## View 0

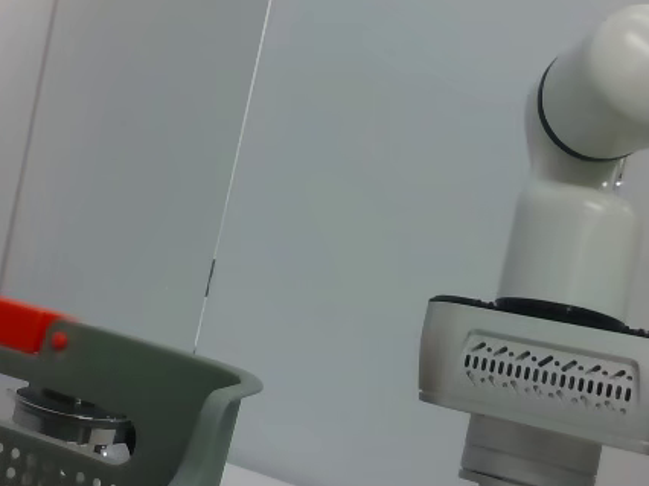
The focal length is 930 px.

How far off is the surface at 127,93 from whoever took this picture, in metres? Somewhere near 0.782 meters.
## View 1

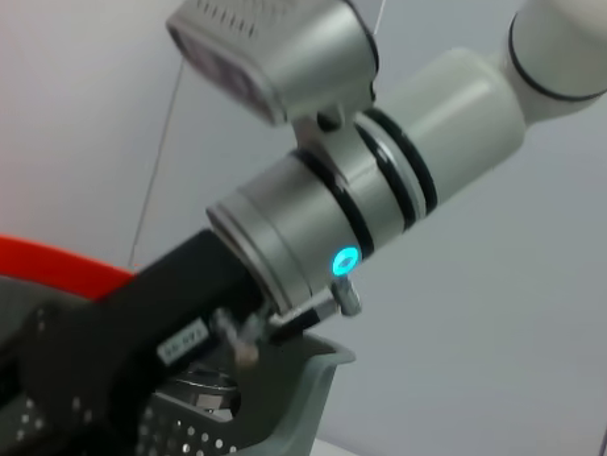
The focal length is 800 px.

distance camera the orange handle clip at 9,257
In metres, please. Maybe 0.501 meters.
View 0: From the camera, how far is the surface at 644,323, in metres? Maybe 0.907 meters.
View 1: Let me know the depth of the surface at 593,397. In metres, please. It's roughly 0.890 meters from the lens.
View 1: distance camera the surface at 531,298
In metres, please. Roughly 0.931 meters from the viewpoint.
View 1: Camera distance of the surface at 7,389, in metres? Close to 0.333 meters.
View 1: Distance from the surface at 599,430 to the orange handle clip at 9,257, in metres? It comes to 0.668 meters.
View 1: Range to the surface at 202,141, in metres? The surface at 202,141 sits about 0.736 meters away.
